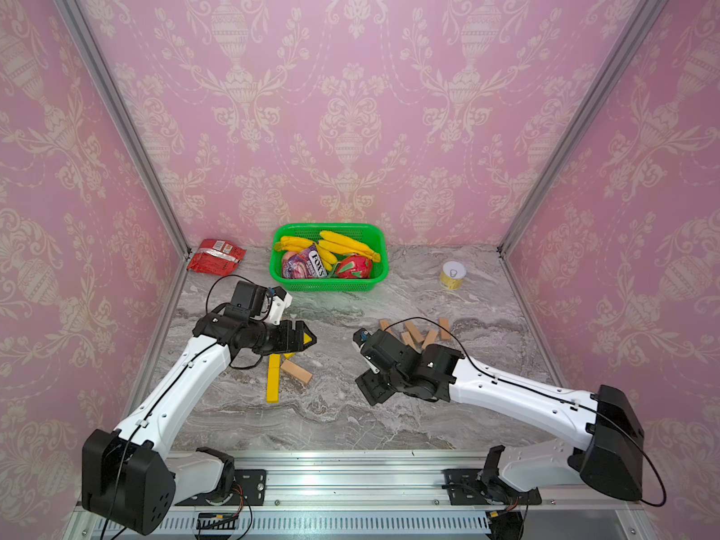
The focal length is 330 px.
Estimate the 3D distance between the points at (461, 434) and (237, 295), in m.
0.648
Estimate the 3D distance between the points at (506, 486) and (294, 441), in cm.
46.2
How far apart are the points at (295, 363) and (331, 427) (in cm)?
19.5
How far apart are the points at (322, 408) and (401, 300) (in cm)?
43.0
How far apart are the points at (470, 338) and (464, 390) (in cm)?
53.9
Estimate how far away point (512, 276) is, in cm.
121.6
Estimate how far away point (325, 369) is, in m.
0.938
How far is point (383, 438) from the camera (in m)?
0.824
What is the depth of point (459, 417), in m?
0.854
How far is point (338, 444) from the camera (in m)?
0.816
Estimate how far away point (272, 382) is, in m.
0.906
